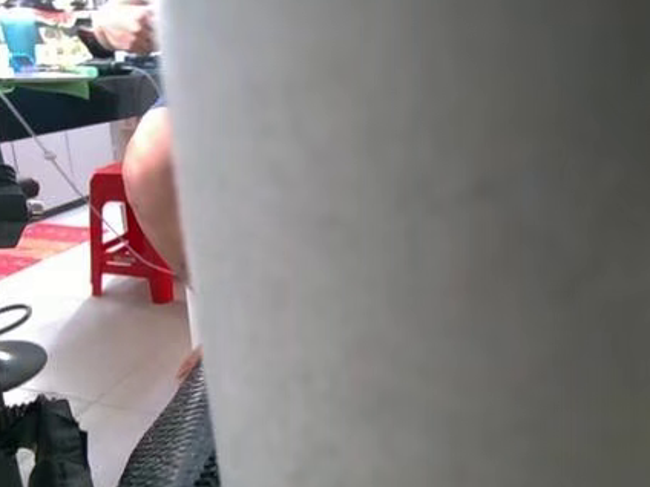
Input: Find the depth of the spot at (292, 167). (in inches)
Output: Maybe 2.0 inches.
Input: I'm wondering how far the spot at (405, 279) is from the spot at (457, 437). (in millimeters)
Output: I get 15 millimeters.
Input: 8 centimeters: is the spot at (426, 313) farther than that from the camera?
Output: no
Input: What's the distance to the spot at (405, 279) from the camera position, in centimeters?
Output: I'd say 5.0 centimeters.
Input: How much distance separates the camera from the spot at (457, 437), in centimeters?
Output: Maybe 5.3 centimeters.
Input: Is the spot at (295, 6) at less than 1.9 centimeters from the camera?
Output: no
